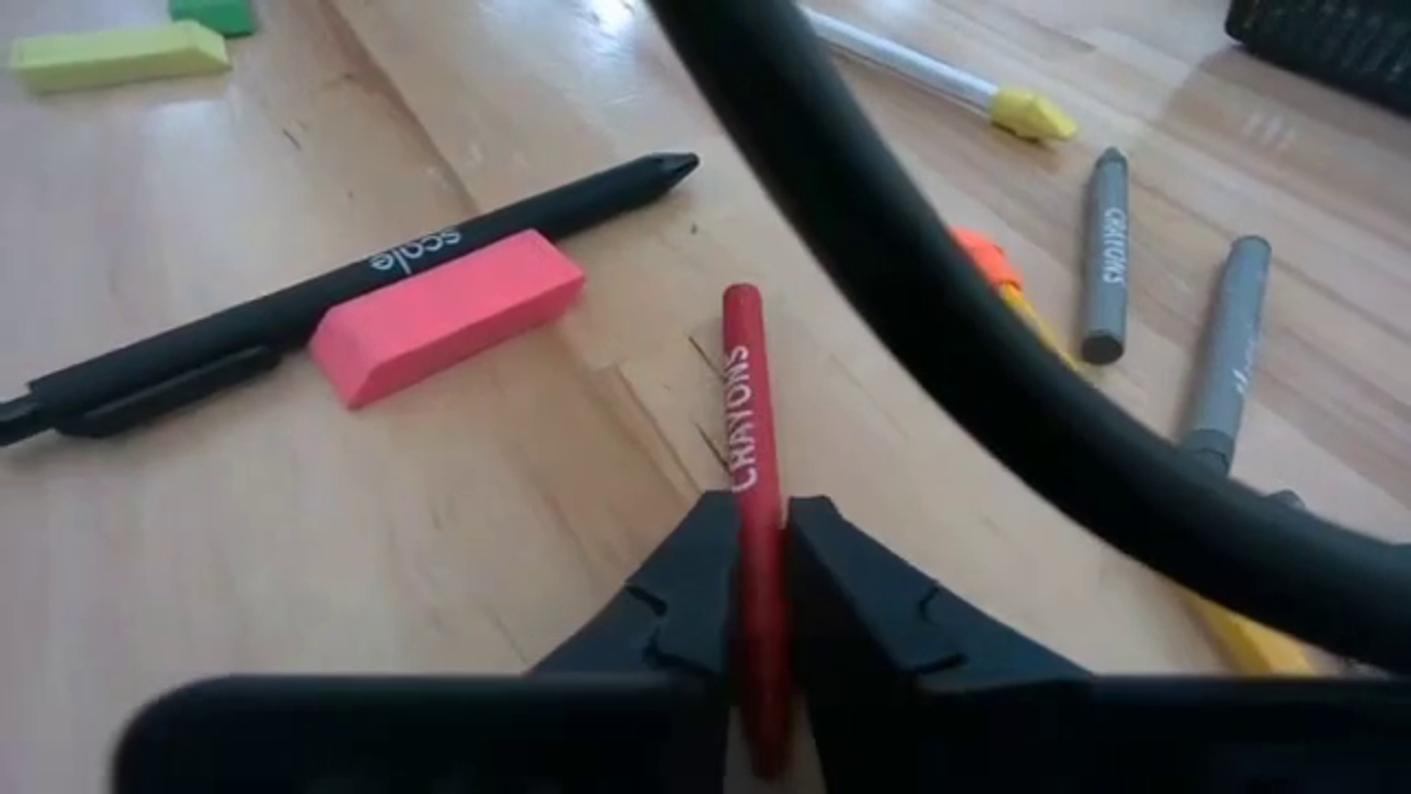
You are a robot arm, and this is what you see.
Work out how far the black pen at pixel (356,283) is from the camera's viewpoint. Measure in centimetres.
I'd say 12.2cm.
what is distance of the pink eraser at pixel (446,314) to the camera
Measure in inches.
The depth is 4.7in.
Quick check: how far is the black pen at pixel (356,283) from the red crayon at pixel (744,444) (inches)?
Best guess: 2.8in.
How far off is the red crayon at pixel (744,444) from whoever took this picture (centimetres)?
Maybe 11.0cm.
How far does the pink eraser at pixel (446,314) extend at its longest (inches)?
It measures roughly 1.8in.
